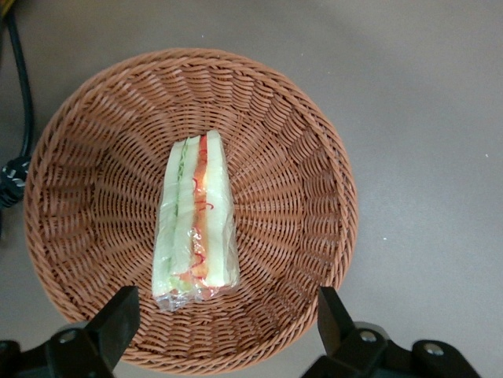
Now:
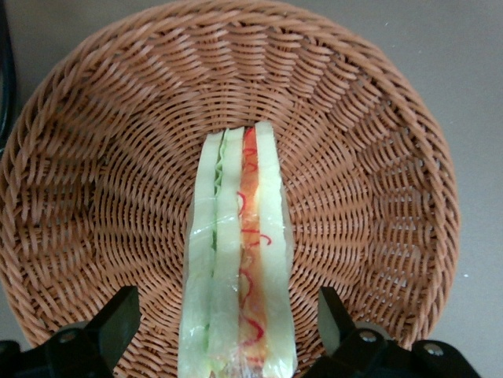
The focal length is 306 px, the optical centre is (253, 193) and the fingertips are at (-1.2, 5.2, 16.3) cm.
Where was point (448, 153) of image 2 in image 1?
[342, 145]
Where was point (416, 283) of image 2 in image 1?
[332, 239]
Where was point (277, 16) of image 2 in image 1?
[213, 58]
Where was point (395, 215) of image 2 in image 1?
[317, 193]
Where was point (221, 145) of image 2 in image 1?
[183, 149]
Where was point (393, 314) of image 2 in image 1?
[320, 266]
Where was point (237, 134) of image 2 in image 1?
[195, 140]
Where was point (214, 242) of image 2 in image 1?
[176, 210]
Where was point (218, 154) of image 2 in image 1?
[181, 155]
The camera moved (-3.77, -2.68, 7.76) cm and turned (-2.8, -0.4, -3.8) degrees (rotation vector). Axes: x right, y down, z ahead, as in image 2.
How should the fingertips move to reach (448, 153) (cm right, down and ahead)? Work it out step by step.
In image 1: (342, 145)
Lens distortion: small
Without the rotation = (342, 145) rotated by (2.8, 0.4, 3.8) degrees = (349, 136)
Shift in x = 349 - 448 = -99 px
Pixels from centre = 349 - 253 = 96 px
Depth = (focal length * move right - pixels from centre * move ahead) / shift = (306 * (-3.77) - 96 * 7.76) / (-99) = (-1153.62 - 744.96) / (-99) = -1898.58 / (-99) = 19.2 cm
Right of the camera = (x - centre x) * depth / focal length = (448 - 253) * 19.2 / 306 = 12.2 cm
Down from the camera = (y - centre y) * depth / focal length = (153 - 193) * 19.2 / 306 = -2.5 cm
From the fingertips = (right, down, depth) - fingertips = (12.2, -2.5, 19.2) - (-1.2, 5.2, 16.3) = (13.4, -7.7, 2.9) cm
Between the fingers? no
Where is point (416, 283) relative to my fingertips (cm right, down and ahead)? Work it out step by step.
In image 1: (332, 239)
Lens distortion: small
Without the rotation = (332, 239) rotated by (2.8, 0.4, 3.8) degrees = (331, 229)
Shift in x = 331 - 416 = -85 px
Pixels from centre = 331 - 253 = 78 px
Depth = (focal length * move right - pixels from centre * move ahead) / shift = (306 * (-3.77) - 78 * 7.76) / (-85) = (-1153.62 - 605.28) / (-85) = -1758.9 / (-85) = 20.7 cm
Right of the camera = (x - centre x) * depth / focal length = (416 - 253) * 20.7 / 306 = 11.0 cm
Down from the camera = (y - centre y) * depth / focal length = (283 - 193) * 20.7 / 306 = 6.1 cm
From the fingertips = (right, down, depth) - fingertips = (11.0, 6.1, 20.7) - (-1.2, 5.2, 16.3) = (12.2, 0.9, 4.4) cm
Between the fingers? no
